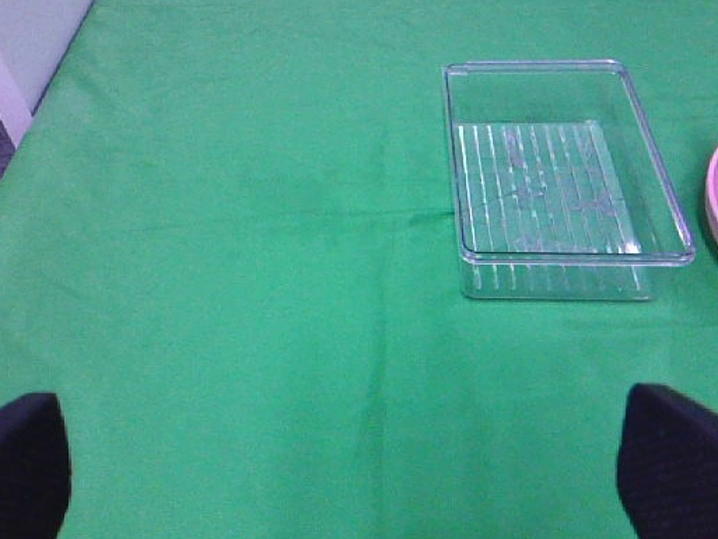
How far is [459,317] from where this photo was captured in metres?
0.432

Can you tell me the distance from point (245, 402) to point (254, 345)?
0.126ft

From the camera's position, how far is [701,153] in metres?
0.523

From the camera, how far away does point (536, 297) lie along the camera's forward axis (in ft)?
1.441

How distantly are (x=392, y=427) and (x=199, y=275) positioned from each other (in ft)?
0.539

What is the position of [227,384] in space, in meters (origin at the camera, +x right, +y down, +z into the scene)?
(-0.077, 0.067, 0.405)

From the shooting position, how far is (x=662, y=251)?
1.435 feet

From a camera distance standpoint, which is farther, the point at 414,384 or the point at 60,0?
the point at 60,0

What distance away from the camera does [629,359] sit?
41.4 cm

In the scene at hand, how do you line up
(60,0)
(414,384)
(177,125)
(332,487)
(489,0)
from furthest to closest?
(489,0) > (60,0) > (177,125) > (414,384) > (332,487)

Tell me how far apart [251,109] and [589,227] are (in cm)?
27.9

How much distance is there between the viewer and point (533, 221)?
48.1 centimetres

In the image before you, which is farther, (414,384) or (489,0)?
(489,0)

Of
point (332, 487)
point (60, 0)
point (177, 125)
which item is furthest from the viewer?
point (60, 0)

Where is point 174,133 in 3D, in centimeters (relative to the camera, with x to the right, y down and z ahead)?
(-14.6, -10.7, 54.1)

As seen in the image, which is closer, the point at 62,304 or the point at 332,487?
the point at 332,487

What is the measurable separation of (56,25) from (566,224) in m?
0.460

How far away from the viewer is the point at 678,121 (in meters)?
0.546

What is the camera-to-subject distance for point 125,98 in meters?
0.569

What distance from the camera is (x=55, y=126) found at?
547 millimetres

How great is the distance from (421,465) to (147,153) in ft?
1.037

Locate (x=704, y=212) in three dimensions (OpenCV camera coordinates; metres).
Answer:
(0.239, -0.040, 0.487)

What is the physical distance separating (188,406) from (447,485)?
0.494ft
